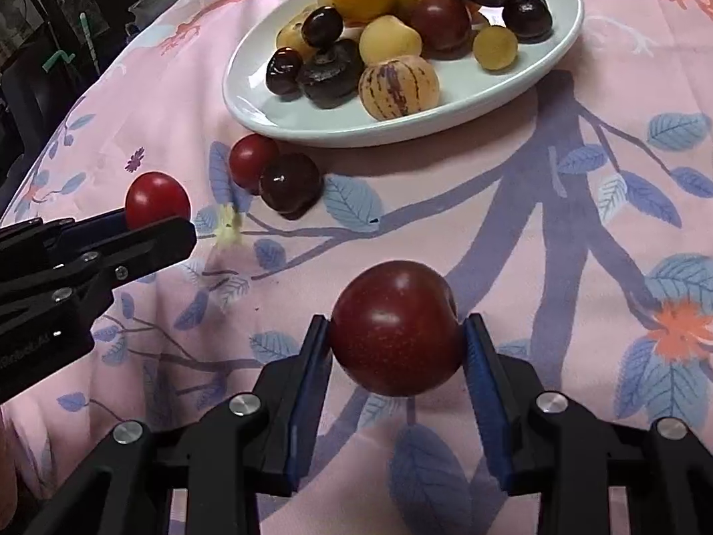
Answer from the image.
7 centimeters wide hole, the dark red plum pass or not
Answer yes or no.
Yes.

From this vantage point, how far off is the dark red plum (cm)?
10.3

